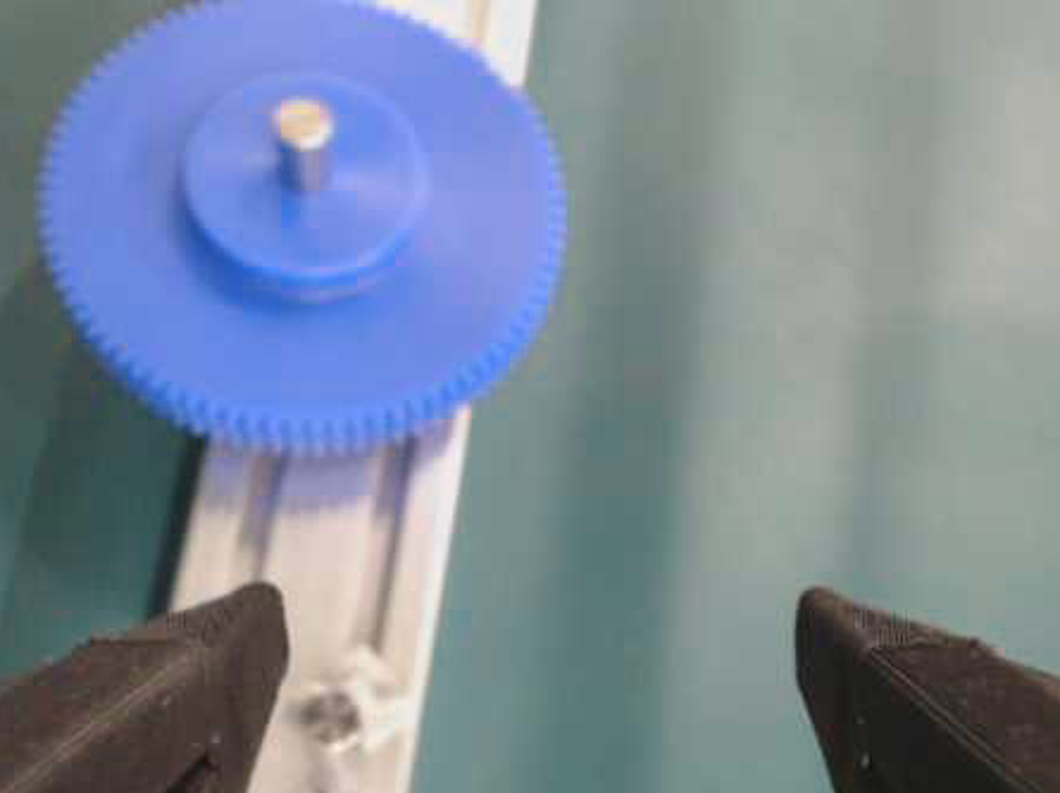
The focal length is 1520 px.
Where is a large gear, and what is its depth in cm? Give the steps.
Location: (287, 315)
Edge pixels: (41, 227), (563, 227)
Size in the image = 563 - 41 = 522 px
Real size ≈ 11.6 cm
Distance = focal length · real size / size in the image = 1520 · 11.6 / 522 = 33.8 cm
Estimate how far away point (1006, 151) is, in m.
0.45
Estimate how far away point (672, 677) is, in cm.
37.4
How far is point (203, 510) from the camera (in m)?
0.34
